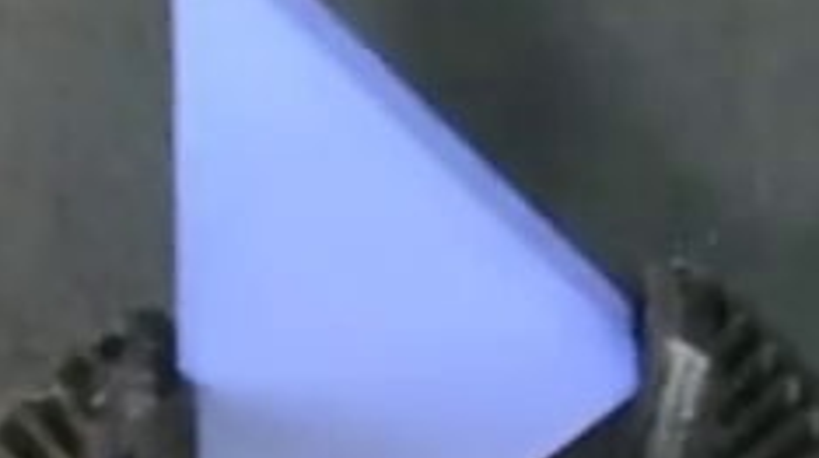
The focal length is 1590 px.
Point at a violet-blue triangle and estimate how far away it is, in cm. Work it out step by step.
Position in the image: (341, 284)
Edge pixels: (175, 297), (616, 288)
Span in the image = sqrt((616 - 175)**2 + (297 - 288)**2) = 441 px
Actual span ~ 3.5 cm
Depth = focal length * actual span / span in the image = 1590 * 3.5 / 441 = 12.6 cm
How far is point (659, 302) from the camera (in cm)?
12.5
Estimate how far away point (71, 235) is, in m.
0.137
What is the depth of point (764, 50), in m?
0.130
